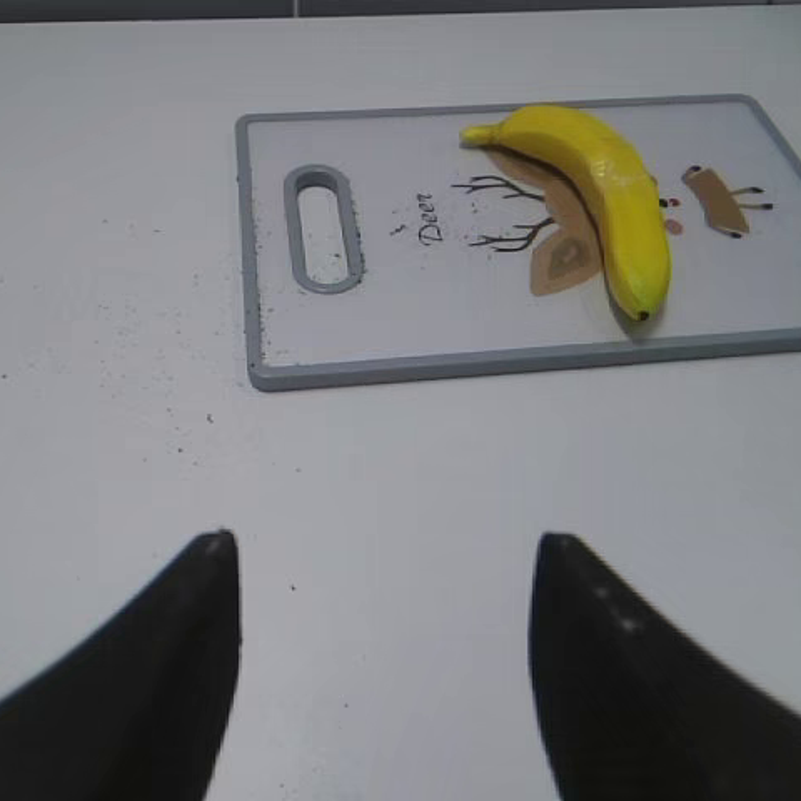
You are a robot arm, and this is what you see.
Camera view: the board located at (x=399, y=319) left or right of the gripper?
Going by the photo, right.
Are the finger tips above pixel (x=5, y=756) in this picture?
Yes.
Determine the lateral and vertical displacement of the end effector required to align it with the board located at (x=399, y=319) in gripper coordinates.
It's 0.012 m right and 0.054 m down in the gripper's frame.
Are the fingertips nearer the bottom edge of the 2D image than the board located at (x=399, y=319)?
Yes.
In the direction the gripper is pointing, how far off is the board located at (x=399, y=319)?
0.325 m ahead.
